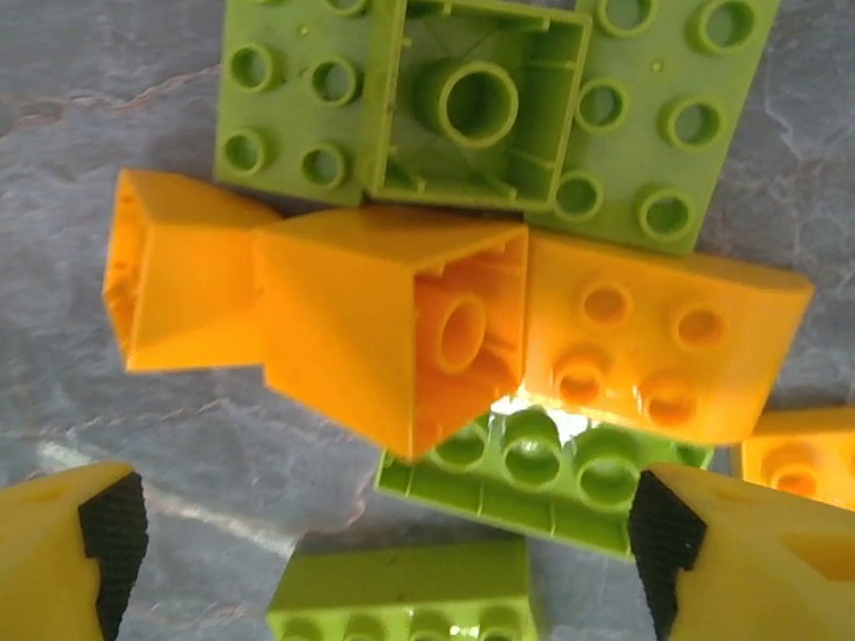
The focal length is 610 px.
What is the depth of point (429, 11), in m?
0.095
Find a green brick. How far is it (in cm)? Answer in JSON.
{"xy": [505, 472], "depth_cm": 13.0}
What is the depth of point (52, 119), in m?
0.140
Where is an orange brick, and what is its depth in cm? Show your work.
Location: (647, 343)
Edges: (529, 314), (780, 364)
Size in pixels = √((780 - 529)² + (364 - 314)²) = 256 px
Physical size ≈ 4.7 cm
Distance = focal length × physical size / size in pixels = 610 × 4.7 / 256 = 11.2 cm
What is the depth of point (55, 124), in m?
0.140
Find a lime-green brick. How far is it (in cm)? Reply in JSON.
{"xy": [446, 593], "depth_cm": 13.8}
